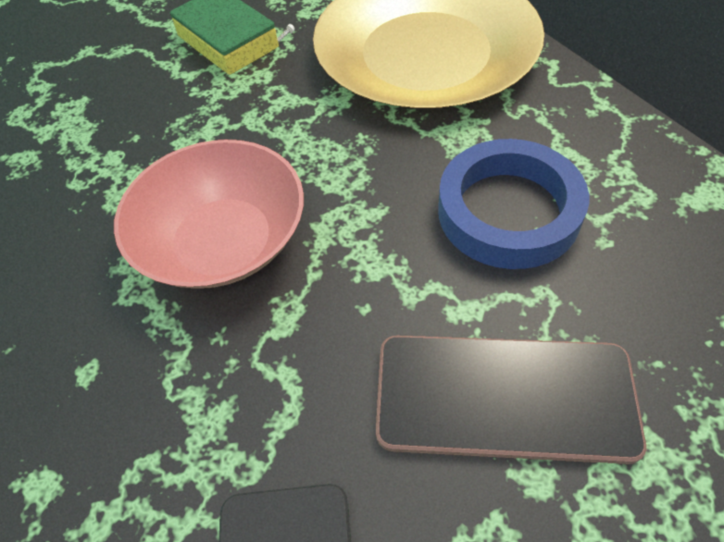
viewer distance to the plate at (428,46) - 0.573 m
farther from lens, the phone at (508,400) or the surface at (400,259) - the surface at (400,259)
the surface at (208,285) or the bowl at (208,214) in front - the surface at (208,285)
distance the surface at (409,440) to the plate at (428,46) - 0.383 m
distance camera to the surface at (291,513) - 0.336 m
